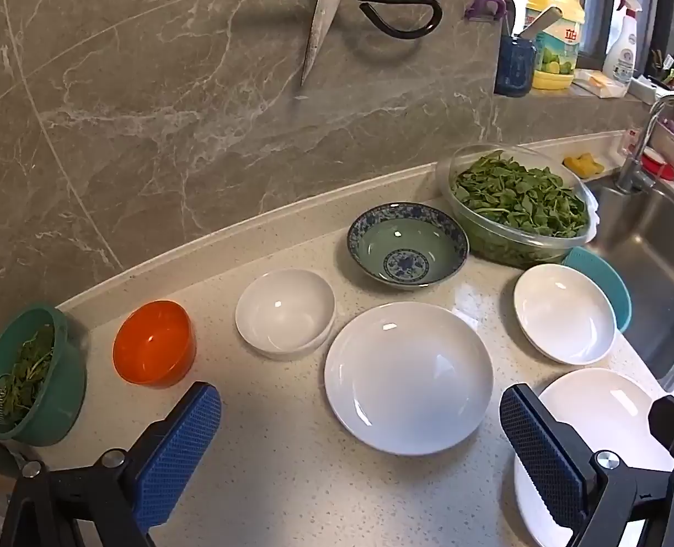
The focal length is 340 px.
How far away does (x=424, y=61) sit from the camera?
38.1 cm

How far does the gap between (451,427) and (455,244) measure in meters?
0.235

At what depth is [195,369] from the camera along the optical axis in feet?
1.237

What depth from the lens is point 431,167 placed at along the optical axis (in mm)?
508

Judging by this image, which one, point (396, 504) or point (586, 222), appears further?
point (586, 222)

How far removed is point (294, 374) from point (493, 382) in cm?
22.3

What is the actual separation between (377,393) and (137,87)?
415 mm

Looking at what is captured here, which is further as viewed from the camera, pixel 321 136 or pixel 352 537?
pixel 321 136

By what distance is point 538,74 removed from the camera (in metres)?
0.482

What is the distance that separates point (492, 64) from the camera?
1.364 ft

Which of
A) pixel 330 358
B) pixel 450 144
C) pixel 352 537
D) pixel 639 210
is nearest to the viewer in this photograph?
pixel 352 537

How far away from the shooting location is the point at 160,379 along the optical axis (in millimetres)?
331

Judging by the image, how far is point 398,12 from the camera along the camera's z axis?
0.317m

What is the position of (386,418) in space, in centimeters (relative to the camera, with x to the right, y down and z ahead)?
(4.8, 14.4, 31.3)

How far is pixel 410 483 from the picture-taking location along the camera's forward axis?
0.273 metres

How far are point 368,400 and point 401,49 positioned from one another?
1.381 ft

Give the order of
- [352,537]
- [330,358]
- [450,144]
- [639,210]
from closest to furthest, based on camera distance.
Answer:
[352,537] → [330,358] → [450,144] → [639,210]

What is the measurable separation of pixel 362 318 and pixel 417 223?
17.3 centimetres

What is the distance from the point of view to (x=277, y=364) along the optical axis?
0.372 m

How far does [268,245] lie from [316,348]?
0.187 meters

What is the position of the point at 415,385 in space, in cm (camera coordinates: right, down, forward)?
(8.1, 11.8, 33.6)

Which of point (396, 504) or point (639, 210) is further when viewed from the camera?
point (639, 210)

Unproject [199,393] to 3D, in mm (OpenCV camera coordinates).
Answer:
(-46, 38, 100)
